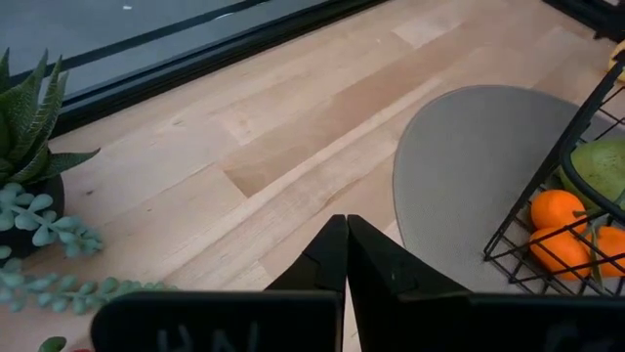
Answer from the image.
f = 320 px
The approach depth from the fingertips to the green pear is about 171 millimetres.
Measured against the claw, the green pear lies right.
